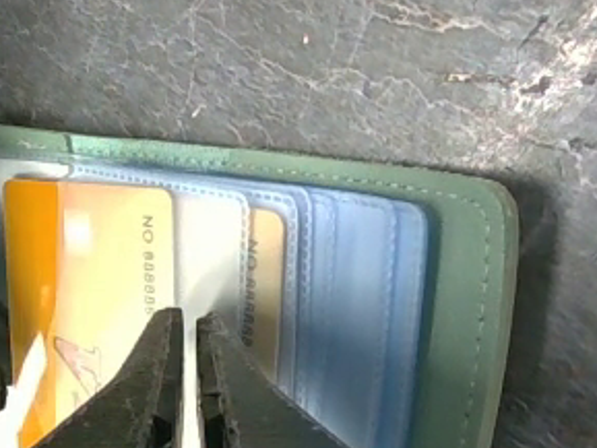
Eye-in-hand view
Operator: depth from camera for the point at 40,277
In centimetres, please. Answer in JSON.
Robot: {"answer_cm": 17.6}
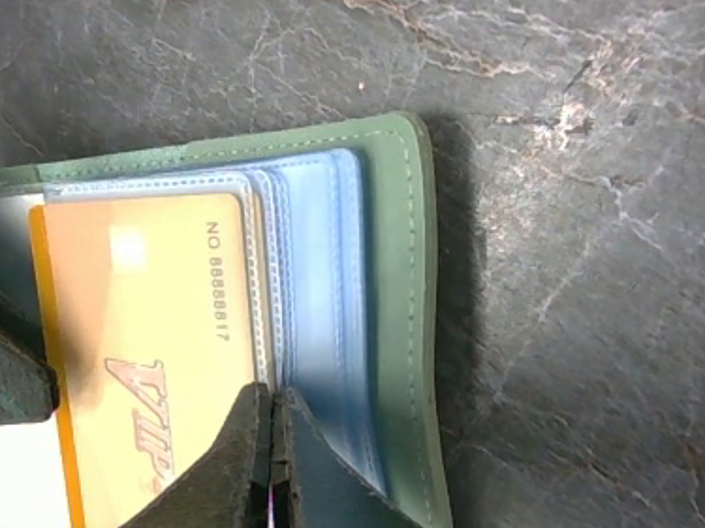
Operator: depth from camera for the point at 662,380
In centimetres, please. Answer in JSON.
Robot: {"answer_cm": 11.7}
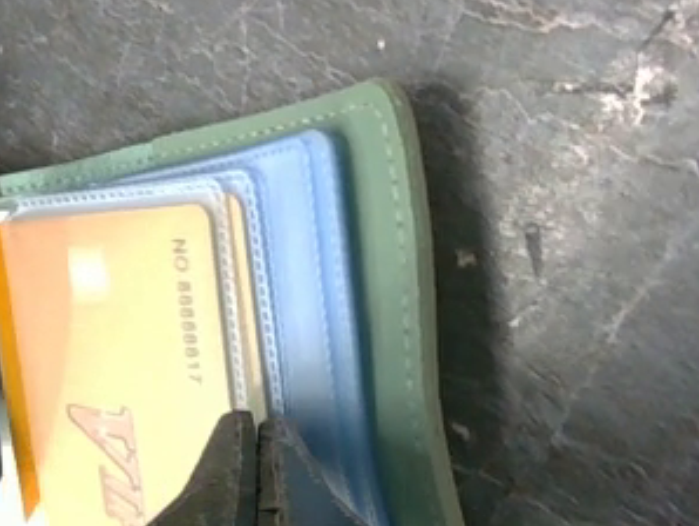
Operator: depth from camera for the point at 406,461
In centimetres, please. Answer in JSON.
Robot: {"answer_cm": 13.5}
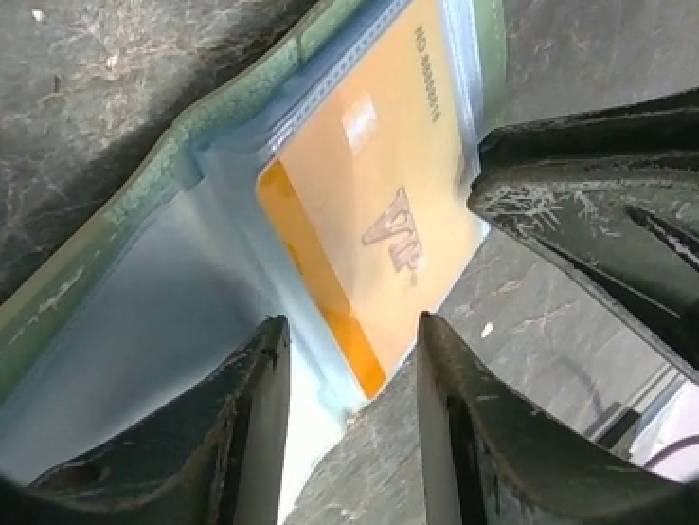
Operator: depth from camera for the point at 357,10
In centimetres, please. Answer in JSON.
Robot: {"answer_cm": 13.3}
